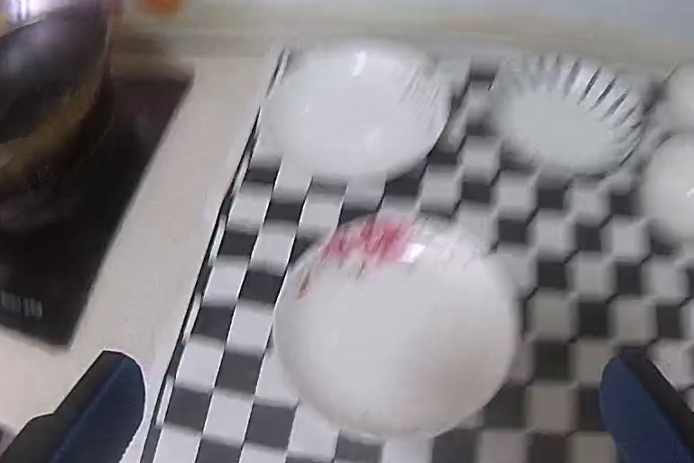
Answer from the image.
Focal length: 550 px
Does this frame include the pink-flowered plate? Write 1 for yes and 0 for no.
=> 1
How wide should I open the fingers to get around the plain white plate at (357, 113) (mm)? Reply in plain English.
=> I'd say 202 mm.
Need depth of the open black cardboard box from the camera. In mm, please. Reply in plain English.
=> This image doesn't seem to have an open black cardboard box in it.
